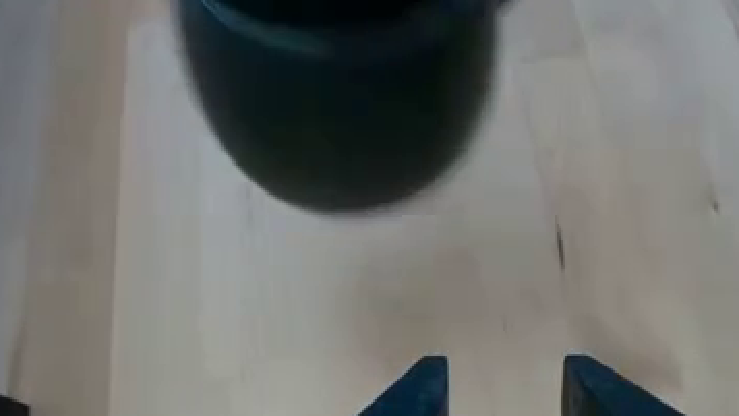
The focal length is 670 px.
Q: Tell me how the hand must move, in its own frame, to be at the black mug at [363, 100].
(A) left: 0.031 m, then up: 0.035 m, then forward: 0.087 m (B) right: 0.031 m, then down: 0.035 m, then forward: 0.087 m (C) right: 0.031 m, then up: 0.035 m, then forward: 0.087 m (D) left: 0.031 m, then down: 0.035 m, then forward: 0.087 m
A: (A)
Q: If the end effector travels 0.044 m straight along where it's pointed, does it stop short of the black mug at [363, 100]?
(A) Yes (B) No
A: (A)
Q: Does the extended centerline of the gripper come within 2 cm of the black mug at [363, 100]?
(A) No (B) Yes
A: (A)
